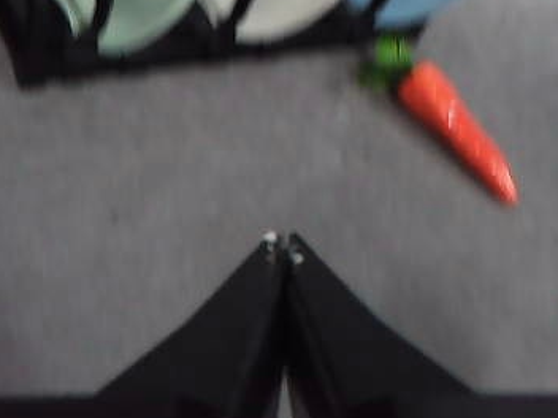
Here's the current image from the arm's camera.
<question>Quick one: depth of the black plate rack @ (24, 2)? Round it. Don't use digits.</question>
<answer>twenty inches</answer>
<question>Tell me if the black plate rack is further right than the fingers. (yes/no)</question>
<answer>no</answer>
